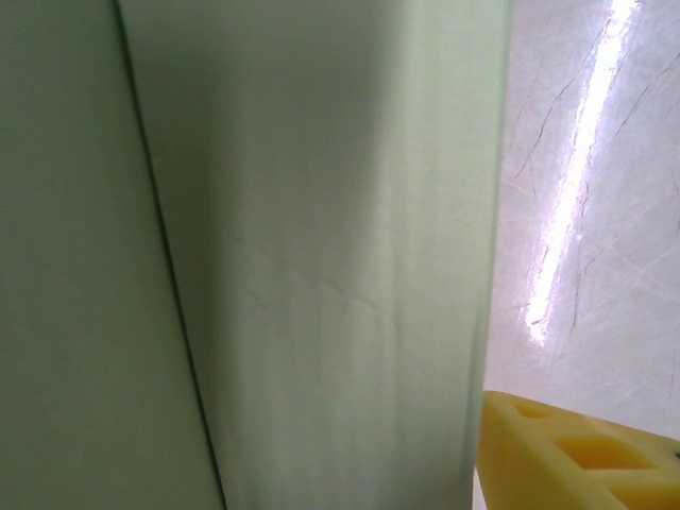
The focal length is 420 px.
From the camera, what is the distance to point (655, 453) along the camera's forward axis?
0.208ft

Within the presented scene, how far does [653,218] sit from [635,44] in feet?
0.19

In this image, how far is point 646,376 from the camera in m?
0.17

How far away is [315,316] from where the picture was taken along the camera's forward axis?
5.6cm

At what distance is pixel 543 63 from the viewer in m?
0.13

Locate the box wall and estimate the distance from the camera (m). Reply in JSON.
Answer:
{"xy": [319, 256], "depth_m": 0.053}

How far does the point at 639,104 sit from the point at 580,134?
0.063 feet

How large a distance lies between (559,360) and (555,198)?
69 mm

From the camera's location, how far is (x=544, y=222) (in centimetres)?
15.0

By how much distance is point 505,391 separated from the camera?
177 millimetres

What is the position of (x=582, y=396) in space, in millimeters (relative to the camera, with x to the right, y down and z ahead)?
(105, 59, 175)

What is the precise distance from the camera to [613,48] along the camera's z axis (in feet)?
0.43

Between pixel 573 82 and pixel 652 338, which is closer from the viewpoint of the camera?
pixel 573 82

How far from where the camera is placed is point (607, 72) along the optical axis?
0.13 meters

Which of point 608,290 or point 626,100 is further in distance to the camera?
point 608,290

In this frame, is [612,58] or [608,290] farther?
[608,290]

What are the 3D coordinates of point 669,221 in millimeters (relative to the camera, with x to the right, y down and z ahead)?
(120, -12, 147)
